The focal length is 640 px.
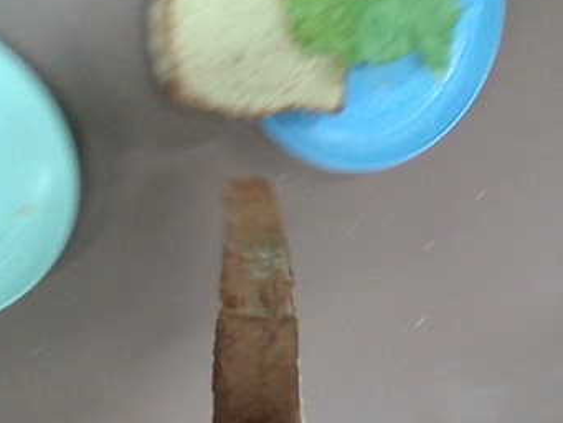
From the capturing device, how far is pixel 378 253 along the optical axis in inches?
21.18

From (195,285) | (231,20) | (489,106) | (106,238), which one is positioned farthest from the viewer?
(489,106)

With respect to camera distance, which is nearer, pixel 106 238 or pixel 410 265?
pixel 106 238

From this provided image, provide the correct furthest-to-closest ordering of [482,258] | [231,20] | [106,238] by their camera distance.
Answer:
1. [482,258]
2. [106,238]
3. [231,20]

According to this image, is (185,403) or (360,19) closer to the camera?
(360,19)

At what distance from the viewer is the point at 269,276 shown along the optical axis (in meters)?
0.147

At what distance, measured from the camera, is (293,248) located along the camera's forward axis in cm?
51.0

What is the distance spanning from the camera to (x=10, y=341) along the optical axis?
459 millimetres

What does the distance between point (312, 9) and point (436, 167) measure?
0.643 ft

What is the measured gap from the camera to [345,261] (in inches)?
20.87

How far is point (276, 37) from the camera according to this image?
0.399m

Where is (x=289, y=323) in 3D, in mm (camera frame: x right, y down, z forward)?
(2, 24, 137)

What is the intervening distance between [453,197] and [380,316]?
0.121 m

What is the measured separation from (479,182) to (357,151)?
134 mm

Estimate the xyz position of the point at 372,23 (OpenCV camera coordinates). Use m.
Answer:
(0.056, -0.113, 0.404)

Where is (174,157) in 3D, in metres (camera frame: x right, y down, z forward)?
(-0.074, -0.036, 0.455)

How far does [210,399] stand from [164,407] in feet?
0.128

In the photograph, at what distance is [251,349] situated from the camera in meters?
0.132

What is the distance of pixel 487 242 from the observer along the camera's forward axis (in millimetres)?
572

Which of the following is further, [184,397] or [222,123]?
[184,397]

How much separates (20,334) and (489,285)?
1.330ft

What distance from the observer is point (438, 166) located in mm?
528

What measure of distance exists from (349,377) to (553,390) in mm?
262
